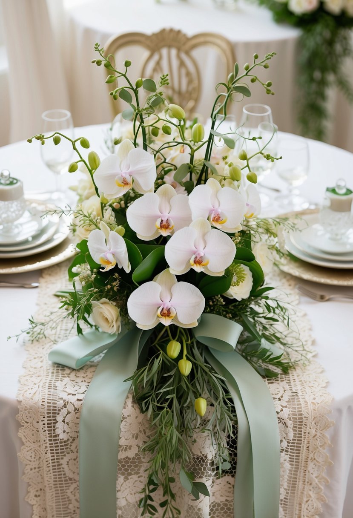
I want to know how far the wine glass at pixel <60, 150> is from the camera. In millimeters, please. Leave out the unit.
1904
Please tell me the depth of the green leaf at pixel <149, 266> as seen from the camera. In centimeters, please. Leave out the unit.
135.7
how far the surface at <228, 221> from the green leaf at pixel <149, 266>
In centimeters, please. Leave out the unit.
13.5
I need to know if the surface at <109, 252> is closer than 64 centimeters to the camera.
No.
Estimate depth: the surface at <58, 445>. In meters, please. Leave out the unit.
1.399
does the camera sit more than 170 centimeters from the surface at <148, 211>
No.
